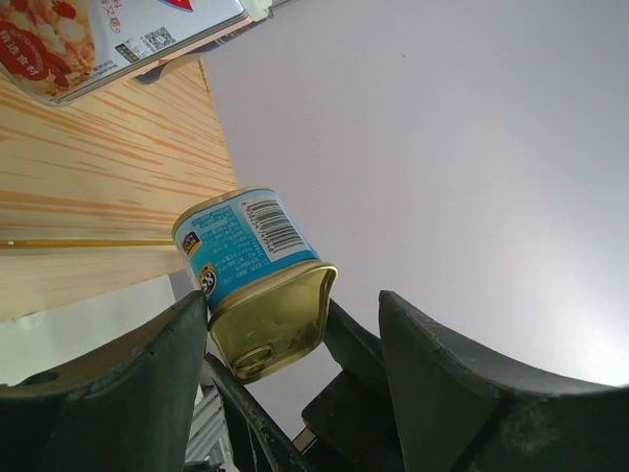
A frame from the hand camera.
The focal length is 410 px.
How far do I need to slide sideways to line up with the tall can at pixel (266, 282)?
9 millimetres left.
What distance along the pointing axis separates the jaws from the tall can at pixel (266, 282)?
5 millimetres.
